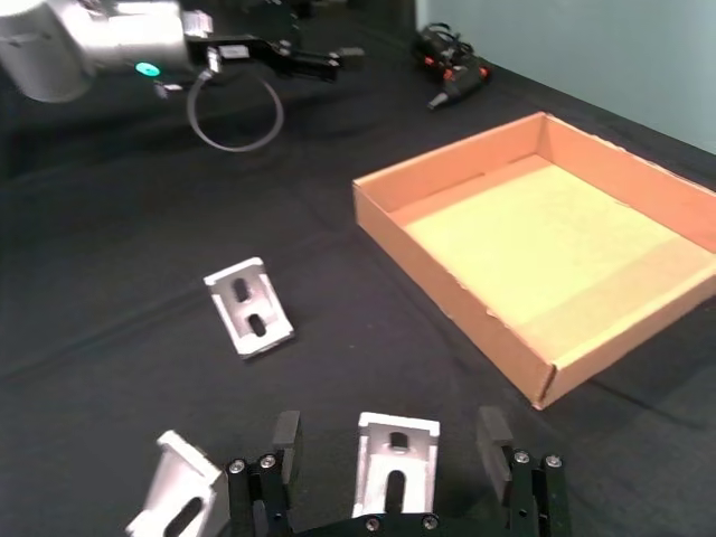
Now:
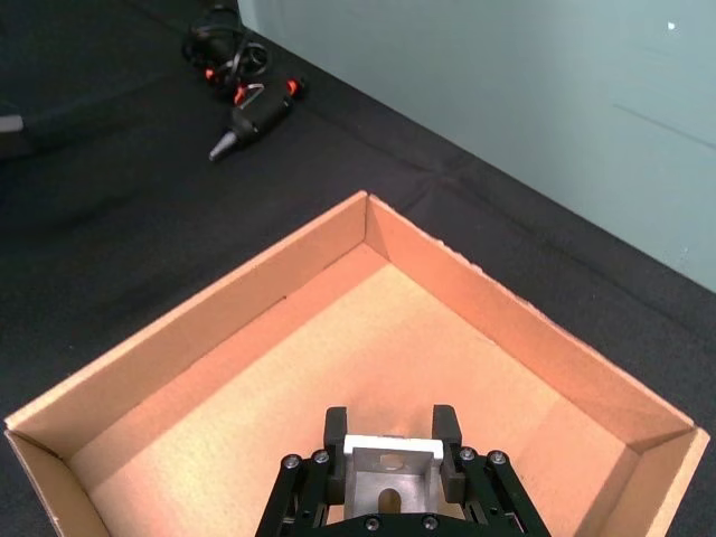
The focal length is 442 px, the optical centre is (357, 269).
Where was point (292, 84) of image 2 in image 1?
[483, 70]
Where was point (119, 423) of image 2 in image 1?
[389, 215]
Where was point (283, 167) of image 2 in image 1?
[477, 116]
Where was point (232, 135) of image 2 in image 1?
[444, 95]
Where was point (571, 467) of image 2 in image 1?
[680, 266]
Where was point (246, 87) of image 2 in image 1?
[454, 69]
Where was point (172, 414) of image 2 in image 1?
[418, 215]
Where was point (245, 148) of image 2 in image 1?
[451, 105]
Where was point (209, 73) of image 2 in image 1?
[429, 60]
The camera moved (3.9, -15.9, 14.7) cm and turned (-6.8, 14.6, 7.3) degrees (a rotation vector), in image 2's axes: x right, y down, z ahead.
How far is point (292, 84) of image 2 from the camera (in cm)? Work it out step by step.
In image 1: (483, 70)
Lens distortion: small
With the camera's turn undone = (483, 70) rotated by (6.8, -14.6, -7.3) degrees = (341, 3)
Parallax in y = 3 - 84 = -81 px
Pixels from centre = 3 - 269 = -266 px
Depth = (focal length * move down - pixels from centre * move ahead) / parallax = (442 * (-15.9) - (-266) * 14.7) / (-81) = (-7027.8 - (-3910.2)) / (-81) = -3117.6 / (-81) = 38.5 cm
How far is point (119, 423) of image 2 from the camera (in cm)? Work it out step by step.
In image 1: (389, 215)
Lens distortion: small
With the camera's turn undone = (389, 215) rotated by (6.8, -14.6, -7.3) degrees = (264, 163)
Parallax in y = 163 - 423 = -260 px
Pixels from centre = 163 - 269 = -106 px
Depth = (focal length * move down - pixels from centre * move ahead) / parallax = (442 * (-15.9) - (-106) * 14.7) / (-260) = (-7027.8 - (-1558.2)) / (-260) = -5469.6 / (-260) = 21.0 cm
